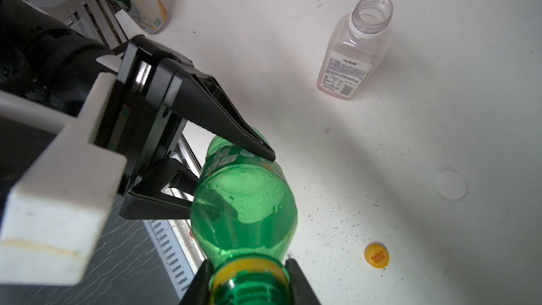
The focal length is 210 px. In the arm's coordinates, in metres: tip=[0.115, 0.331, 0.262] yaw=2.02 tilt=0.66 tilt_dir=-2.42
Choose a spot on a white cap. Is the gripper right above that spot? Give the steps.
White cap: at (451, 185)
Spot straight below the gripper: (250, 270)
Gap right in the image ≈ 0.250 m
Gap up in the image ≈ 0.043 m
Image right, in the arm's axes = (cos(yaw), sin(yaw)) = (cos(2.02), sin(2.02)) = (-0.434, 0.901)
Image up, in the arm's axes = (-sin(yaw), cos(yaw)) = (-0.901, -0.434)
Move = gap right × image right + gap up × image up = 0.250 × (-0.434, 0.901) + 0.043 × (-0.901, -0.434) = (-0.147, 0.207) m
New position = tip + move = (0.115, 0.331) + (-0.147, 0.207) = (-0.032, 0.538) m
Distance to move = √((-0.147)² + 0.207²) = 0.254 m
Lined up (within 0.02 m)? 0.254 ≥ 0.02, so no
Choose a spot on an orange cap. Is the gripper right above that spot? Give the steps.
Orange cap: at (376, 255)
Spot straight below the gripper: (250, 270)
Gap right in the image ≈ 0.135 m
Gap up in the image ≈ -0.053 m, ignoring height (the point only appears above the landing spot because of the viewpoint)
Image right, in the arm's axes = (cos(yaw), sin(yaw)) = (cos(2.02), sin(2.02)) = (-0.434, 0.901)
Image up, in the arm's axes = (-sin(yaw), cos(yaw)) = (-0.901, -0.434)
Move = gap right × image right + gap up × image up = 0.135 × (-0.434, 0.901) + (-0.053) × (-0.901, -0.434) = (-0.011, 0.145) m
New position = tip + move = (0.115, 0.331) + (-0.011, 0.145) = (0.104, 0.476) m
Distance to move = √((-0.011)² + 0.145²) = 0.145 m
Lined up (within 0.02 m)? 0.145 ≥ 0.02, so no
